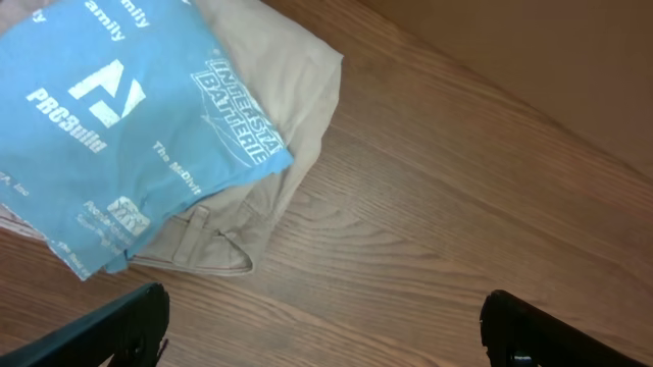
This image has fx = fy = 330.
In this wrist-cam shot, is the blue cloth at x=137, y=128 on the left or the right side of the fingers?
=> left
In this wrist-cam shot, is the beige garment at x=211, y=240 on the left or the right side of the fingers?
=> left
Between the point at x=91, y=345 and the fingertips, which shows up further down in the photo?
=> the point at x=91, y=345
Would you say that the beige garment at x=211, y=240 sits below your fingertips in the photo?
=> no
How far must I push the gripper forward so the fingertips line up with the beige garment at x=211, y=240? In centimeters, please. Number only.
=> 17.9
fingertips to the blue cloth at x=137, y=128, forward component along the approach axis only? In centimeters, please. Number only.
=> 18.3
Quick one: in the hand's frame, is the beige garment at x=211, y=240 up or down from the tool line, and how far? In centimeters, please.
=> down: 10.7
